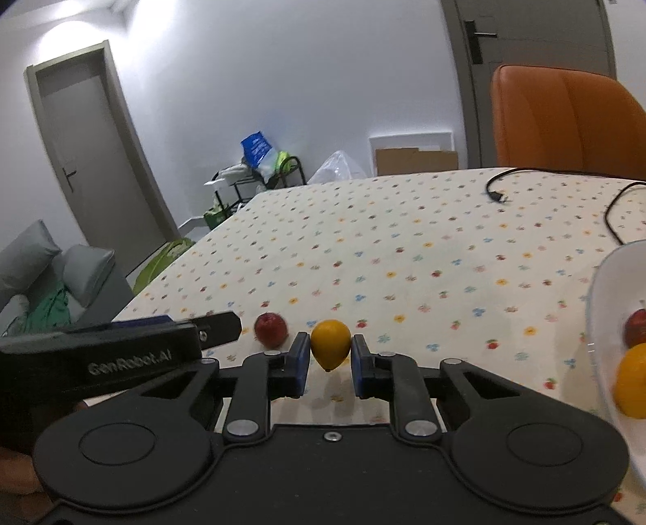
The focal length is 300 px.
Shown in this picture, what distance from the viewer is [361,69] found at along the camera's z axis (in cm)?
135.5

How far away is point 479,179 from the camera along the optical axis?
0.348 metres

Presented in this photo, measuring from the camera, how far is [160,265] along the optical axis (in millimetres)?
2252

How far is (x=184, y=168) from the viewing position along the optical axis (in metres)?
2.312

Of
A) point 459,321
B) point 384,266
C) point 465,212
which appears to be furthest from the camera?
point 465,212

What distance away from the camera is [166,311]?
287mm

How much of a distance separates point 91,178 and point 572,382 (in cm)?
283.7

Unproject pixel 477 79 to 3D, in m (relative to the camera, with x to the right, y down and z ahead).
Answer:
(0.733, -0.887, 1.131)

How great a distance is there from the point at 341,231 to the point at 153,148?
265.1 centimetres

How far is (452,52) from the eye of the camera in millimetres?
1101

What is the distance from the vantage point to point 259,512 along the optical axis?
0.113 feet

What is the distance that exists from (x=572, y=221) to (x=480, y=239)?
4.36 inches

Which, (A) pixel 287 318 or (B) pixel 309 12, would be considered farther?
(B) pixel 309 12

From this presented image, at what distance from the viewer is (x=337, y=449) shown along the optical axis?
51mm

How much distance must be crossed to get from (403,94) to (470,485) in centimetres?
163.9

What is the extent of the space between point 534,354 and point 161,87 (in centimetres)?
269.6

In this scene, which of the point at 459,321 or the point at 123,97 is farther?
the point at 123,97

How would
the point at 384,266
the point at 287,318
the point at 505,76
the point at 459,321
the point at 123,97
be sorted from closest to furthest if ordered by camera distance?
the point at 459,321
the point at 287,318
the point at 384,266
the point at 505,76
the point at 123,97

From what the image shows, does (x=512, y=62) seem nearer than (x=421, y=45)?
Yes

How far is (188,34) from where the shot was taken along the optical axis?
1.536 m

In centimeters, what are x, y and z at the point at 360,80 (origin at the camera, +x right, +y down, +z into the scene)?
(19.1, -96.2, 139.6)

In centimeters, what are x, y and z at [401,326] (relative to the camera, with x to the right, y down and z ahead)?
(5.2, 4.2, 19.4)

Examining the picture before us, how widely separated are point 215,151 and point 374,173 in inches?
48.26
